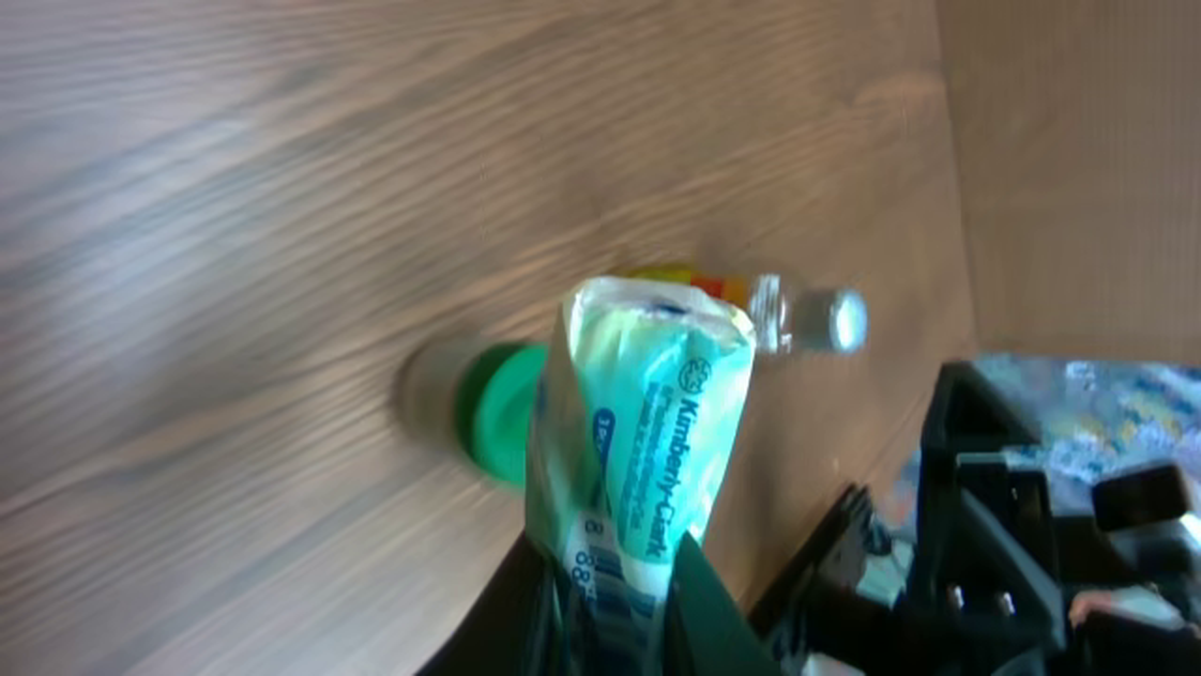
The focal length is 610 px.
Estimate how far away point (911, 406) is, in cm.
73.8
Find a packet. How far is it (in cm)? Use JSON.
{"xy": [652, 344], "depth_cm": 7.4}
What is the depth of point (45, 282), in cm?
22.0
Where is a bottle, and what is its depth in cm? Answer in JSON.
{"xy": [807, 318], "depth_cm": 30.3}
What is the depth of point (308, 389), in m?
0.28
